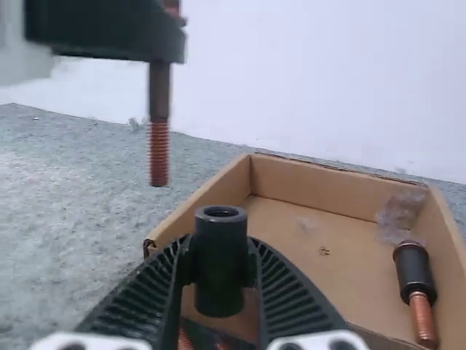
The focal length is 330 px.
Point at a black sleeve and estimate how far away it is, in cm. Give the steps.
Position in the image: (220, 244)
Endpoints: (220, 205), (220, 317)
Span in the image = 317 − 205 = 112 px
Actual span ≈ 4.0 cm
Distance from the camera = focal length × actual span ÷ span in the image = 330 × 4.0 ÷ 112 = 11.8 cm
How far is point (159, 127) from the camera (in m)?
0.133
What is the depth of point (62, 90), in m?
0.531
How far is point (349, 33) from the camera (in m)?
0.350
